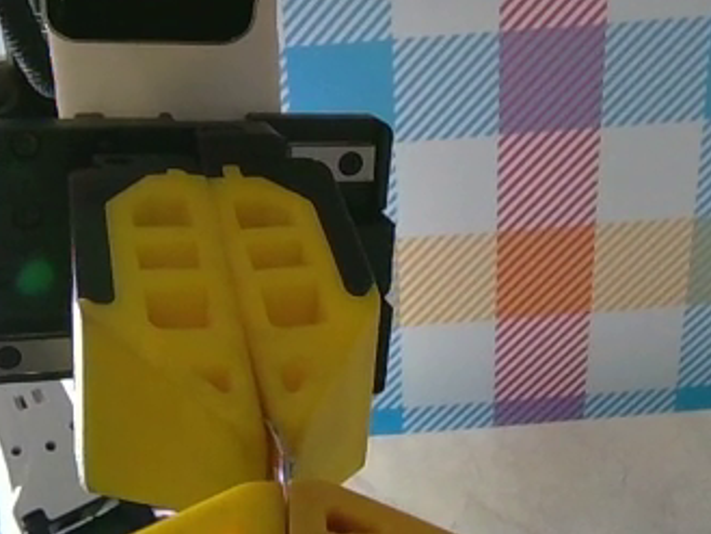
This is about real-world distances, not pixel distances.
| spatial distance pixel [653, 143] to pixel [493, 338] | 22 cm. |
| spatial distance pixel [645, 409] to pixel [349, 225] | 77 cm. |
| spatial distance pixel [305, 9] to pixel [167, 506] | 59 cm. |
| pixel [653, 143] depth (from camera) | 74 cm. |
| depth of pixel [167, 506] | 13 cm. |
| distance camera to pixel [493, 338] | 81 cm. |
